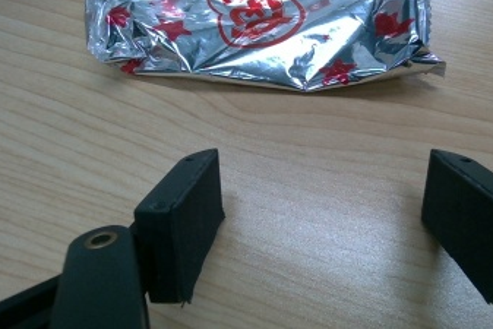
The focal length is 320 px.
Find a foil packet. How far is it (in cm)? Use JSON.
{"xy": [307, 34], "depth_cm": 13.9}
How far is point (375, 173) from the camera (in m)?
0.112
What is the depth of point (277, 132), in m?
0.121
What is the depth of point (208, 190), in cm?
8.0
